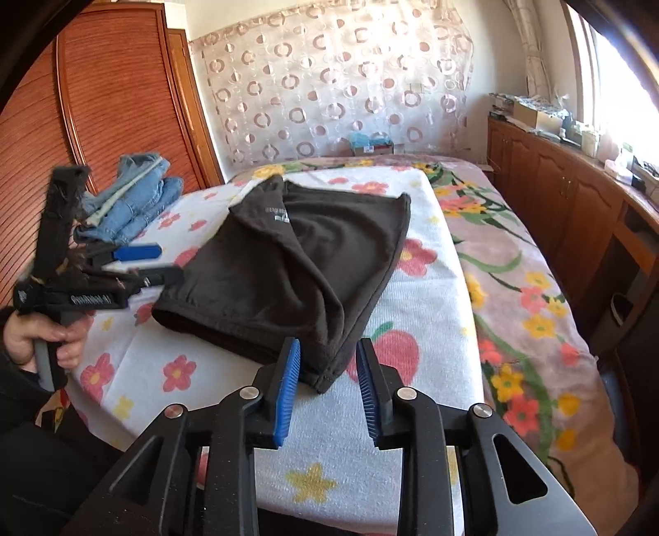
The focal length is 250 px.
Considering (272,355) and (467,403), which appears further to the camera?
(272,355)

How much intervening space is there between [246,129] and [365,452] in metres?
2.426

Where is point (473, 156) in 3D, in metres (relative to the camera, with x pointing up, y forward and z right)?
(1.043, 1.662, 1.208)

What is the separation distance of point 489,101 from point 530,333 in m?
1.985

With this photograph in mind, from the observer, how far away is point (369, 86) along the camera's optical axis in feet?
5.032

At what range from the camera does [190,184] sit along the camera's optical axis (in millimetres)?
1243

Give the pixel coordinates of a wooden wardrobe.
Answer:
(82, 124)

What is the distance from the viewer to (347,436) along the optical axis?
12.5 centimetres

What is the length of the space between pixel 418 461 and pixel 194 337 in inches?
8.00

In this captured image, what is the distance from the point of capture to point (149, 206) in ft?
1.409

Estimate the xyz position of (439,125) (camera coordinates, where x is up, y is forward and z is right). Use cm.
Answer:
(122.5, 158.4, 87.8)

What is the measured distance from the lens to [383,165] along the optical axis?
4.015 ft

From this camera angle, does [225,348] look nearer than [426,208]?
Yes

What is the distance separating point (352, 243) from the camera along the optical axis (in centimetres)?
25.2

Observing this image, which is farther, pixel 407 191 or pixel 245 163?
pixel 245 163

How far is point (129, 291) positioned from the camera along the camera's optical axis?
0.151 m

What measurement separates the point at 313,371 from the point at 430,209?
24.9 centimetres

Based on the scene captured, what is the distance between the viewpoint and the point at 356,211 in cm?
29.2
